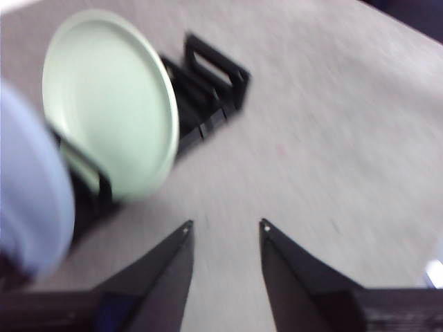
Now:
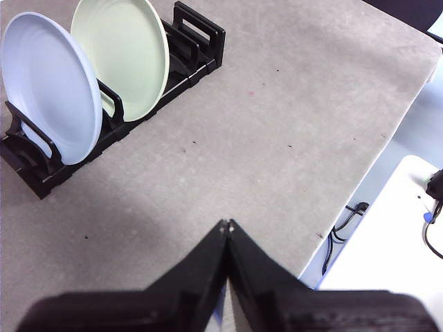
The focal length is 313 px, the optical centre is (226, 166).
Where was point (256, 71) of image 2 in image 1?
[286, 119]
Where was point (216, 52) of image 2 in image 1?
[236, 96]
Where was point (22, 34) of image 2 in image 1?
out of view
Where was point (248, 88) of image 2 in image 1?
[277, 142]
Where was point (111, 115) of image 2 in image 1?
[98, 188]
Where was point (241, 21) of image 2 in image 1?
[266, 53]
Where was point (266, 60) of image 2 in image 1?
[299, 104]
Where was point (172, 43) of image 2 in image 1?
[180, 87]
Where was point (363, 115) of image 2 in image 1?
[426, 182]
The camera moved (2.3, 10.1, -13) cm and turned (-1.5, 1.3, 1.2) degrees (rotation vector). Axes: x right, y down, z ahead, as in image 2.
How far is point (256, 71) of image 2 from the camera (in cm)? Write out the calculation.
Same point in image 1: (286, 119)
Lens distortion: small
Without the rotation = (286, 119) rotated by (1.5, -1.3, -1.2) degrees = (278, 110)
Disparity in y = 110 - 71 = 39 px
Pixels from centre = 110 - 166 = -56 px
Depth = (focal length * move down - pixels from centre * move ahead) / disparity = (313 * 10.1 - (-56) * (-13)) / 39 = (3161.3 - 728) / 39 = 2433.3 / 39 = 62.4 cm
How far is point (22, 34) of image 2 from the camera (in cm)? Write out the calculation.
Same point in image 1: out of view, so can't triangulate
Depth: about 42.2 cm
